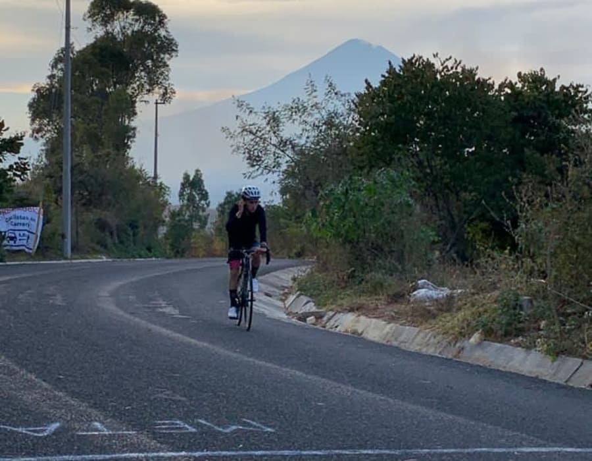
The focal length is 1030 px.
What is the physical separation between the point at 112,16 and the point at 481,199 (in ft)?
120

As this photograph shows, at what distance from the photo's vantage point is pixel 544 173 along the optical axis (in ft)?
104

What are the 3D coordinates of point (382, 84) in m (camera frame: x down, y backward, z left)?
(-4.74, -33.38, -2.82)

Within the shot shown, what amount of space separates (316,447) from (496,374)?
4.41 meters

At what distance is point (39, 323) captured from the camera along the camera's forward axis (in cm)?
1329

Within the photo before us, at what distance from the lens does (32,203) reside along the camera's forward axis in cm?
4238

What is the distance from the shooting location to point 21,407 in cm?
784

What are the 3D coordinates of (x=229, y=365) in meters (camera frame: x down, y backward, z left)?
(1.34, -10.20, 0.66)

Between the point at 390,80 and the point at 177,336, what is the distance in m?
22.1

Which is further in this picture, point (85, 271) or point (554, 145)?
point (554, 145)

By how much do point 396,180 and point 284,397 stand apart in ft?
38.9

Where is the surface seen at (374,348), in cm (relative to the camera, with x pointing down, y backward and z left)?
(145, -1262, -97)

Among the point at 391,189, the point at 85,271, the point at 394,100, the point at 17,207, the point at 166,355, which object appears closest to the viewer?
the point at 166,355

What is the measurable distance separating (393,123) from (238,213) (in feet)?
62.6

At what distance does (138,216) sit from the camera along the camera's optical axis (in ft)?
178

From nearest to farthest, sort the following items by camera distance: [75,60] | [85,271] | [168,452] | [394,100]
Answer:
[168,452]
[85,271]
[394,100]
[75,60]

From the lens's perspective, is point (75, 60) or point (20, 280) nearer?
point (20, 280)

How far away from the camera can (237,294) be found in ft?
45.6

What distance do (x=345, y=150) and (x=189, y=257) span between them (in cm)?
2012

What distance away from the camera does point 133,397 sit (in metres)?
8.34

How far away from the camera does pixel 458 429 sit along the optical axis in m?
7.72

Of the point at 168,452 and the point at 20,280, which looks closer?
the point at 168,452

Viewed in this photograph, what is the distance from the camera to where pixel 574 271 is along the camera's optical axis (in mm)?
11750
